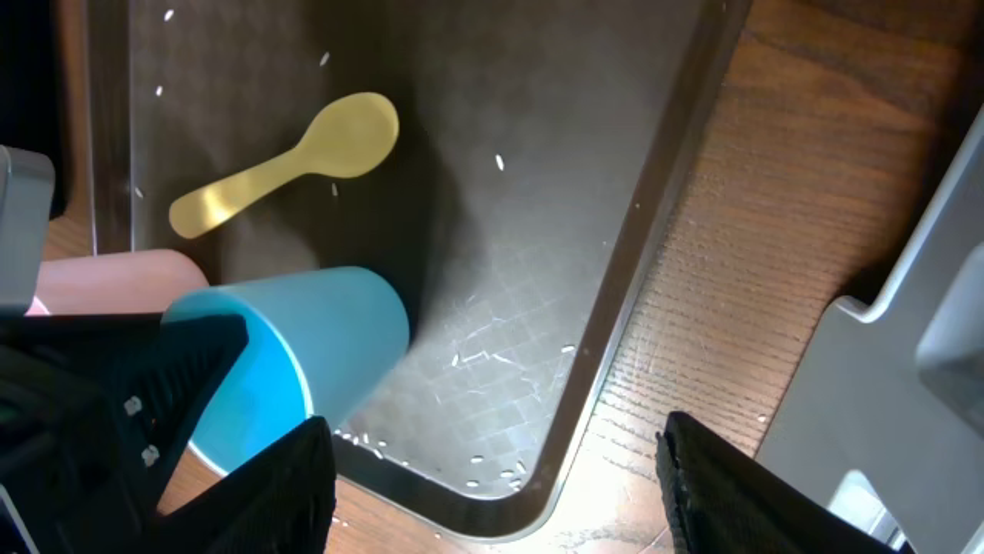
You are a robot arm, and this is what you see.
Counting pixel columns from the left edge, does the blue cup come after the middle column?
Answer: No.
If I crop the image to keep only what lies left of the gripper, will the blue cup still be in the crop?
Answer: Yes.
